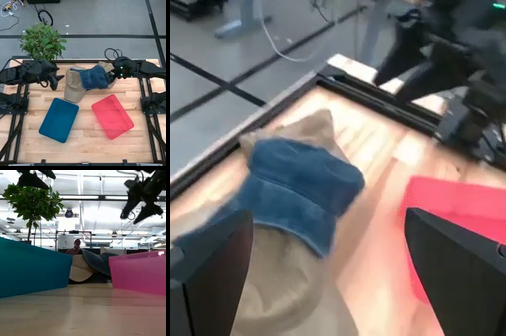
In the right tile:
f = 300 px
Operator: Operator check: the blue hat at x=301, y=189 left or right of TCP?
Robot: Left
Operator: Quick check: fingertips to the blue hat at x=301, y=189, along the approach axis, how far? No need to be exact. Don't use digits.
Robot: Twenty-eight centimetres
